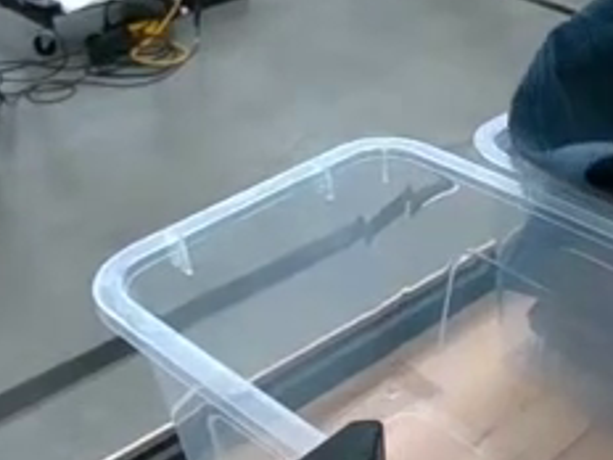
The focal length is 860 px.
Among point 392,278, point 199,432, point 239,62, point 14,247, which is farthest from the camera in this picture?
point 239,62

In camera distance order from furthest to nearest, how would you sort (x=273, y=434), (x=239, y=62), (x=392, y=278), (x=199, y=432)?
(x=239, y=62)
(x=392, y=278)
(x=199, y=432)
(x=273, y=434)

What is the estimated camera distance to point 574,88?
0.440 m

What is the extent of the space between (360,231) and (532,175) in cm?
9.9

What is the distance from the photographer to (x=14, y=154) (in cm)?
266.6

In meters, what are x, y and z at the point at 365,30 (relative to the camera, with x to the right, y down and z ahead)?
(0.239, -0.751, 3.346)

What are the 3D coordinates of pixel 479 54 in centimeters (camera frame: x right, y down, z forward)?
(63.0, -63.3, 310.1)

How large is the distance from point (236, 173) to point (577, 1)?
1.872m

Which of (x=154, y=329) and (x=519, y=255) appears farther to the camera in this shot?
(x=519, y=255)

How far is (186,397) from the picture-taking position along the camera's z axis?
1.199 feet

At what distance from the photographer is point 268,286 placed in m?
0.437

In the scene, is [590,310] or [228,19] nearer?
[590,310]

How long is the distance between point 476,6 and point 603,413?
3.255 meters

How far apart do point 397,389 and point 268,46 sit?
2866 mm

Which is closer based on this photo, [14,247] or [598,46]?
[598,46]

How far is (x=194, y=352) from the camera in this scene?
12.80 inches

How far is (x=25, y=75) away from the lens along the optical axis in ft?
10.161

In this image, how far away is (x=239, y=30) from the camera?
3.397 m

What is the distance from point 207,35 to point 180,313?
10.140 feet

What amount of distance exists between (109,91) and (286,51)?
630 millimetres

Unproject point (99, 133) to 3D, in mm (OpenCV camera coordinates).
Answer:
(-598, -279, 2754)

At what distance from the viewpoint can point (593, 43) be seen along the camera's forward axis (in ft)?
1.439

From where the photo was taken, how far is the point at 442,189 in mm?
443
